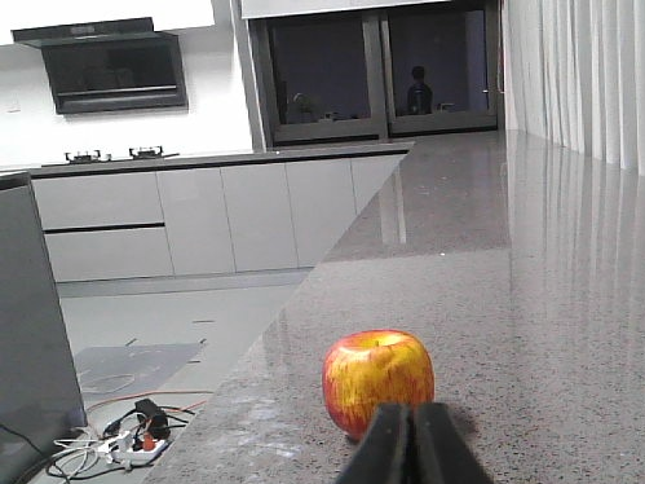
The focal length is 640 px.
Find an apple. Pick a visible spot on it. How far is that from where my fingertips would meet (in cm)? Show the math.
Where the fingertips would meet: pixel (411, 449), depth ≈ 12.0 cm
Apple: pixel (376, 379), depth ≈ 38.3 cm
Ahead = object depth - fingertip depth = 38.3 - 12.0 = 26.3 cm
Right of the fingertips ≈ -2.1 cm
Down from the fingertips ≈ 2.4 cm
Total distance = √(ahead² + right² + down²) = √(26.3² + (-2.1)² + 2.4²) = 26.5 cm
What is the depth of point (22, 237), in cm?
204.0
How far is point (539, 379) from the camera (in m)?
0.484
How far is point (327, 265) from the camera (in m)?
0.901
